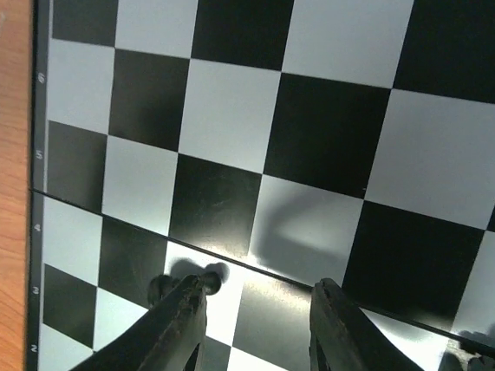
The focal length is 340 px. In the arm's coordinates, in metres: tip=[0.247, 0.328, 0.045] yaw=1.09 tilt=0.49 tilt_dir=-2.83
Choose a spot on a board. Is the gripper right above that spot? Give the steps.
Board: pixel (289, 128)
Spot straight below the gripper: (280, 268)
Offset right in the image ≈ 0.003 m
Offset up in the image ≈ 0.046 m
Image right, in the arm's axes = (cos(yaw), sin(yaw)) = (cos(1.09), sin(1.09)) = (0.462, 0.887)
Image up, in the arm's axes = (-sin(yaw), cos(yaw)) = (-0.887, 0.462)
Move = offset right × image right + offset up × image up = 0.003 × (0.462, 0.887) + 0.046 × (-0.887, 0.462) = (-0.039, 0.024) m
Goal = tip + move = (0.247, 0.328) + (-0.039, 0.024) = (0.208, 0.352) m
Length of the move = √((-0.039)² + 0.024²) = 0.046 m
Lined up (within 0.02 m)? 0.046 ≥ 0.02, so no
